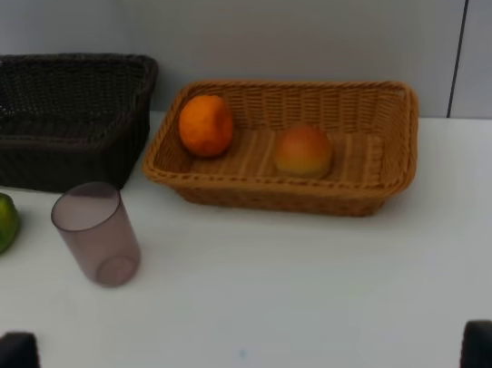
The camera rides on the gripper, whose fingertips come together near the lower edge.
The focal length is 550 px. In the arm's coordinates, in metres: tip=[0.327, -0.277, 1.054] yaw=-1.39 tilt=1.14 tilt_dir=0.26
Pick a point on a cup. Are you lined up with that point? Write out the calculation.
Cup: at (98, 232)
Where the gripper would land if it went straight down: below the picture
Error right in the picture ≈ -0.172 m
Error up in the picture ≈ 0.281 m
Picture right, in the arm's axes = (cos(yaw), sin(yaw)) = (cos(-1.39), sin(-1.39)) = (0.180, -0.984)
Picture up, in the arm's axes = (-sin(yaw), cos(yaw)) = (0.984, 0.180)
Move = error right × picture right + error up × picture up = -0.172 × (0.180, -0.984) + 0.281 × (0.984, 0.180) = (0.246, 0.220) m
New position = tip + move = (0.327, -0.277) + (0.246, 0.220) = (0.573, -0.057) m
Distance to move = √(0.246² + 0.220²) = 0.330 m
Lined up (within 0.02 m)? 0.330 ≥ 0.02, so no
